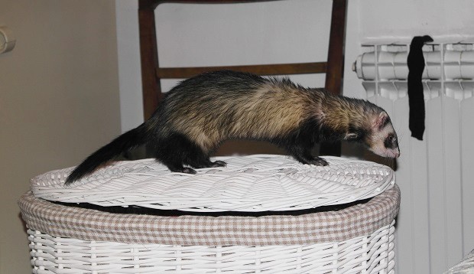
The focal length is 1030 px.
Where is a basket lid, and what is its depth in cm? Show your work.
Pixel: (223, 185)
Edges: (34, 188), (391, 182)
Span in pixels = √((391 − 34)² + (188 − 182)²) = 357 px
Physical span ≈ 44.8 cm
Distance from the camera = focal length × physical span ÷ span in pixels = 1030 × 44.8 ÷ 357 = 129.3 cm
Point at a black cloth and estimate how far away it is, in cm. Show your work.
Pixel: (417, 86)
Edges: (416, 138), (417, 36)
Span in pixels = √((417 − 416)² + (138 − 36)²) = 102 px
Physical span ≈ 17.2 cm
Distance from the camera = focal length × physical span ÷ span in pixels = 1030 × 17.2 ÷ 102 = 173.7 cm
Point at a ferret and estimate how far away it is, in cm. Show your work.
Pixel: (247, 119)
Edges: (68, 176), (387, 114)
Span in pixels = √((387 − 68)² + (176 − 114)²) = 325 px
Physical span ≈ 47.8 cm
Distance from the camera = focal length × physical span ÷ span in pixels = 1030 × 47.8 ÷ 325 = 151.5 cm
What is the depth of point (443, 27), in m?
1.783
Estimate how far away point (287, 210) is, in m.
1.203
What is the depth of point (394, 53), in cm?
176.4
